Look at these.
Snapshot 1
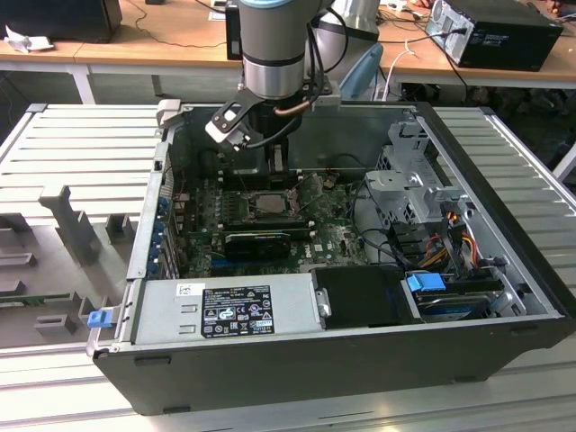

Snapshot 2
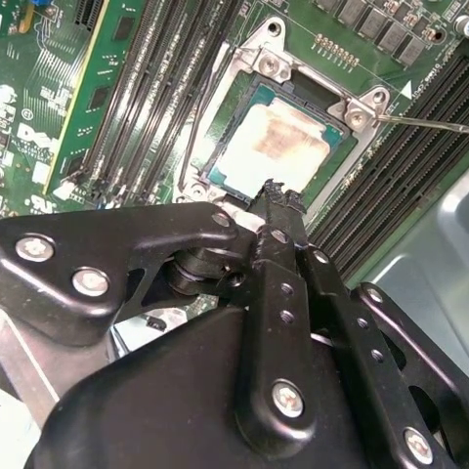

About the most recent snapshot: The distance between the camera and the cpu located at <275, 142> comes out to 180 millimetres.
